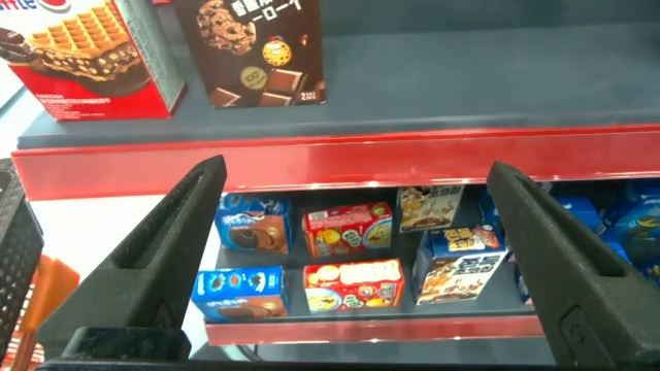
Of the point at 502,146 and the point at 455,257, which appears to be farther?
the point at 455,257

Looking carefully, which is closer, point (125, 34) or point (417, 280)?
point (125, 34)

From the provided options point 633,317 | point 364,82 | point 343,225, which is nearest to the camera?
point 633,317

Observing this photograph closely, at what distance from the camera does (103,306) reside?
0.068 metres

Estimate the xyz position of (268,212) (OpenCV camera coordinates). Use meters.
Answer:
(-0.097, 0.036, 0.531)

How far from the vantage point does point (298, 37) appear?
0.704 feet

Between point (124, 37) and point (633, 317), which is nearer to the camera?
point (633, 317)

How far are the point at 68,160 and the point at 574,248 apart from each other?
0.294m

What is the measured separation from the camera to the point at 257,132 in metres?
0.241

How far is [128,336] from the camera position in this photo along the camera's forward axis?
64 millimetres

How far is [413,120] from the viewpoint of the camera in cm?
23.7

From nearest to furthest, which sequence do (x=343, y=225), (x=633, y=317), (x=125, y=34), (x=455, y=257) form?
(x=633, y=317) → (x=125, y=34) → (x=455, y=257) → (x=343, y=225)

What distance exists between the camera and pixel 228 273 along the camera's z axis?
48.0 centimetres

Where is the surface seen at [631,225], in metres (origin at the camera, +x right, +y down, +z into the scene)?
(0.478, 0.056, 0.528)

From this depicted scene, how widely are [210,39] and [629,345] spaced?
0.770ft

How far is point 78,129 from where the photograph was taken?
241 millimetres

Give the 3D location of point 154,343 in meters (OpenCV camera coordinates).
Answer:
(-0.035, 0.031, 0.067)

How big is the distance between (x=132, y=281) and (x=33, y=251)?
0.333 m

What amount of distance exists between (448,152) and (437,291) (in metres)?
0.312

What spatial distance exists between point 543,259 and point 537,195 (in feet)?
0.070

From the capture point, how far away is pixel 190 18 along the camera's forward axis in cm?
20.0

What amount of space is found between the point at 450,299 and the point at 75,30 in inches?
20.61

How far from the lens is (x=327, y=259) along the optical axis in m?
0.573
